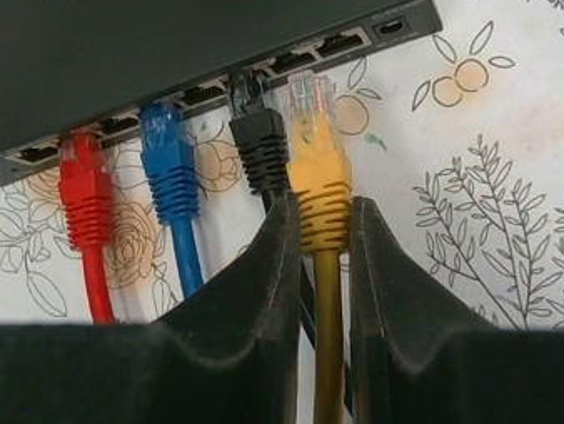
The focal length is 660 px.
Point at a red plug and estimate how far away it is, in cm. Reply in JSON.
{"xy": [84, 172], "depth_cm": 19.6}
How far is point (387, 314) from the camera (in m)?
0.083
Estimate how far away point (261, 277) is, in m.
0.096
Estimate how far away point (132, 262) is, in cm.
20.2
